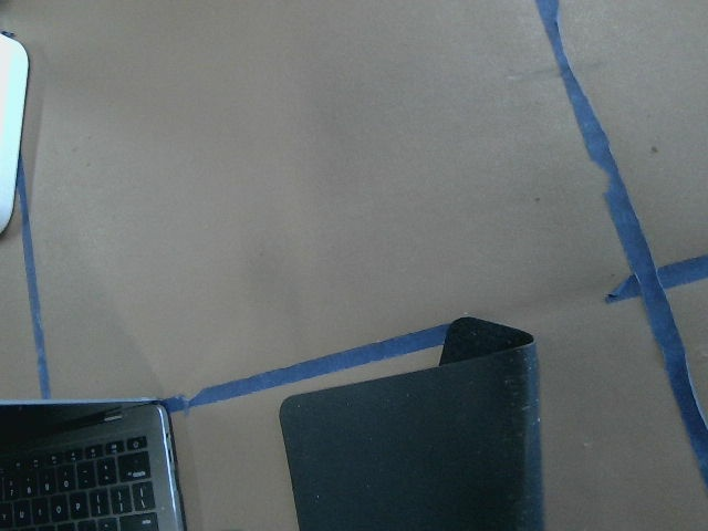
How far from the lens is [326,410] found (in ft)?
0.930

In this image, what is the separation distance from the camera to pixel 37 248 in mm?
394

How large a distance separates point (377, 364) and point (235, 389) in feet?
0.310

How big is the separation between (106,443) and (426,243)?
0.242 metres

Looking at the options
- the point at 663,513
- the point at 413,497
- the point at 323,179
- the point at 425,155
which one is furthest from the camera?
the point at 323,179

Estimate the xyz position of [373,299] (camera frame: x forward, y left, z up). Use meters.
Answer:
(0.283, -0.010, -0.020)

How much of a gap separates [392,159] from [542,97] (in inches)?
3.28

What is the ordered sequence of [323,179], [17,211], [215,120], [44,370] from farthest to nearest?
[17,211] → [44,370] → [215,120] → [323,179]

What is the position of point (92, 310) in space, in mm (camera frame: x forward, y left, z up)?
(364, 187, -33)

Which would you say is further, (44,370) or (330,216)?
(44,370)

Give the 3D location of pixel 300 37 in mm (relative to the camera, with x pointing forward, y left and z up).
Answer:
(319, 34, 142)

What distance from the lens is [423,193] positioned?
278 mm

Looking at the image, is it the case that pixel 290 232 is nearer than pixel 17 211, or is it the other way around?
pixel 290 232

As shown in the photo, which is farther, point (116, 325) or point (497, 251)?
point (116, 325)

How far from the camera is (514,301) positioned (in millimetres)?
254

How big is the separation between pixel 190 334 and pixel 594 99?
268 millimetres

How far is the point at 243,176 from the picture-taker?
325mm

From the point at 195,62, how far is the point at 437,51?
0.171m

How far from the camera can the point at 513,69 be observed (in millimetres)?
265

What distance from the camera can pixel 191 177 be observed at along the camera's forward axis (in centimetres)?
34.2

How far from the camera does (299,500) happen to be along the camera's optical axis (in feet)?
0.935

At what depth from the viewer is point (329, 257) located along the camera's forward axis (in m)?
0.296

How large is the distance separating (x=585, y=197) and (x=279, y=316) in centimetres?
17.9
